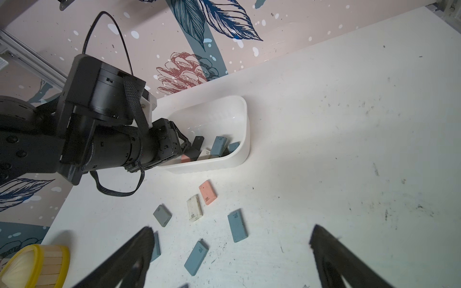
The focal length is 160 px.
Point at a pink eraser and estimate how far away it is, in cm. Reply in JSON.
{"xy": [209, 195], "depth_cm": 34.5}
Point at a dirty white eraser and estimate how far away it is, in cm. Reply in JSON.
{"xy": [205, 153], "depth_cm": 40.2}
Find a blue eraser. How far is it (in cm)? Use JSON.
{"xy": [196, 258], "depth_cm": 29.2}
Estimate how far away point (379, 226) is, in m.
0.23
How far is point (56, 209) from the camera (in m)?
0.59
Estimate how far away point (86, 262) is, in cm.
39.4
